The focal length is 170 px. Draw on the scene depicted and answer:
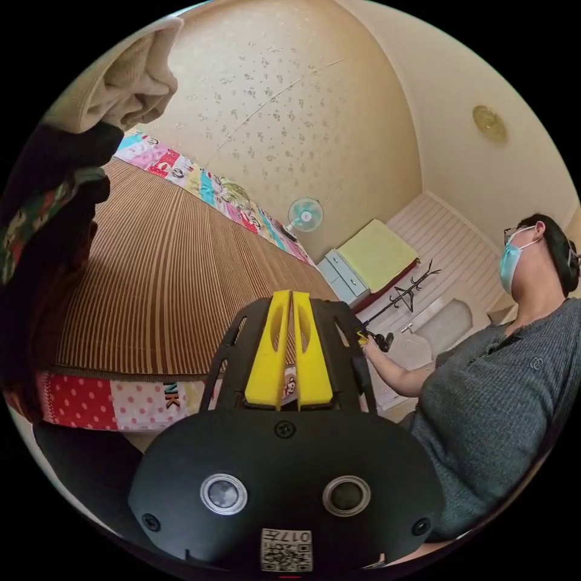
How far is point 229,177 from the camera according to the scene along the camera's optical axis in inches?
62.66

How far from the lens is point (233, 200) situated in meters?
1.421

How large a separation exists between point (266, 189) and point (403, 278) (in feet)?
9.587

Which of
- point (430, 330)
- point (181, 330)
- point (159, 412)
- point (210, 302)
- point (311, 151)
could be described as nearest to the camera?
point (159, 412)

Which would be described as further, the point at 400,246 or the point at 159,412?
the point at 400,246

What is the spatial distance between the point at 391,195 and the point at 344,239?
1384 millimetres

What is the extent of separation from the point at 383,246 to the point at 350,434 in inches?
135.63

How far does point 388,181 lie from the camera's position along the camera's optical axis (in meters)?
2.412

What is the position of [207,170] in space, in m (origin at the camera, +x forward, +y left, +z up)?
(1.416, 0.934, 1.384)

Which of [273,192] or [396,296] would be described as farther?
[396,296]

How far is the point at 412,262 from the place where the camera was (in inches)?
105.16

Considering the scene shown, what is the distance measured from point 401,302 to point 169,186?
12.136 feet

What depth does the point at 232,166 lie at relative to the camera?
150.8cm

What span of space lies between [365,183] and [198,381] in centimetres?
323.8

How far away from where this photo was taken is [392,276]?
9.065 feet

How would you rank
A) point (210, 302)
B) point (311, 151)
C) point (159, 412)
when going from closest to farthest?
point (159, 412)
point (210, 302)
point (311, 151)

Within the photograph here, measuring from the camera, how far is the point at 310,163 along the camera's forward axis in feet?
5.984

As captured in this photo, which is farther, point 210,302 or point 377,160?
point 377,160

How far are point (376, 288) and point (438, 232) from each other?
1968 millimetres

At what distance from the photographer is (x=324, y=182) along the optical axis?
2118mm

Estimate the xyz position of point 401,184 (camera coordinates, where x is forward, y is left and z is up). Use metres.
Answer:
(2.556, -2.178, 2.261)

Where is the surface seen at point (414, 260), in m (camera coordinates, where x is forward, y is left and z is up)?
(2.633, -2.234, 0.676)

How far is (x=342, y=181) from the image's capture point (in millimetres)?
2186
